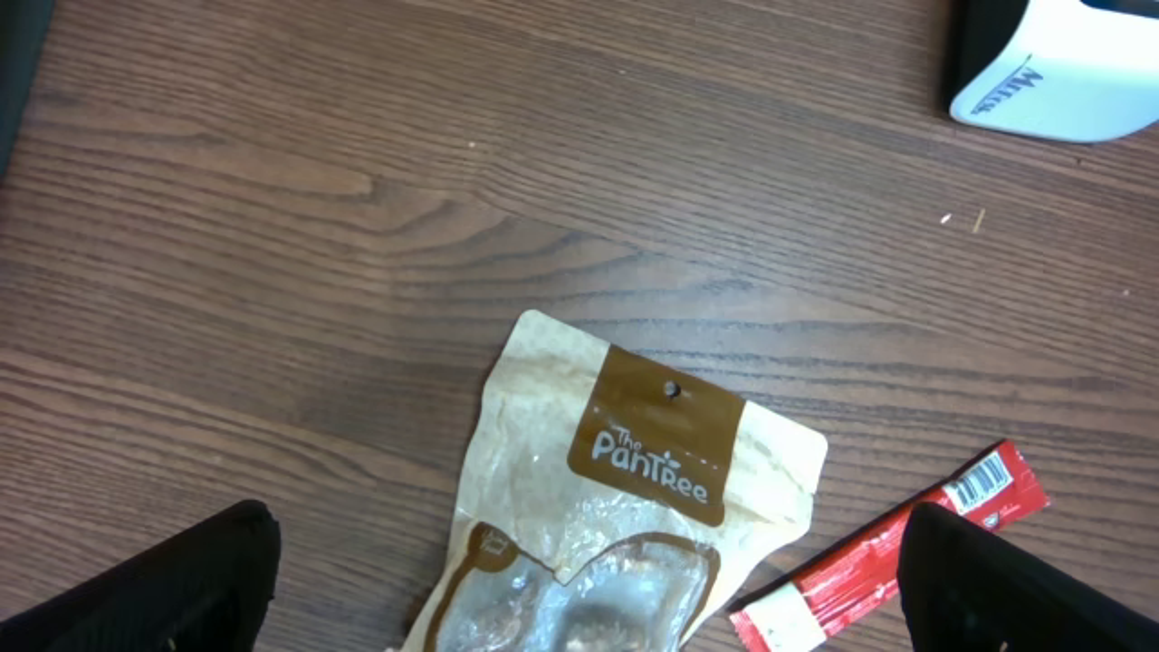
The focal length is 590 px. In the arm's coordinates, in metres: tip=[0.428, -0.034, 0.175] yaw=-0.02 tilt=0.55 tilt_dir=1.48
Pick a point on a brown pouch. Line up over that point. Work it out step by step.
Brown pouch: pixel (623, 498)
Where the gripper would land: (562, 440)
Error right in the picture: about 0.025 m
Error up in the picture: about -0.023 m
Picture right, in the arm's axes = (cos(yaw), sin(yaw)) = (cos(-0.02), sin(-0.02)) = (1.000, -0.020)
Picture up, in the arm's axes = (-sin(yaw), cos(yaw)) = (0.020, 1.000)
Move = error right * picture right + error up * picture up = 0.025 * (1.000, -0.020) + (-0.023) * (0.020, 1.000) = (0.025, -0.024) m
Target = tip + move = (0.428, -0.034) + (0.025, -0.024) = (0.453, -0.058) m
Length of the move = sqrt(0.025^2 + (-0.024)^2) = 0.035 m
Lined up before moving (within 0.02 m)? 0.035 >= 0.02, so no
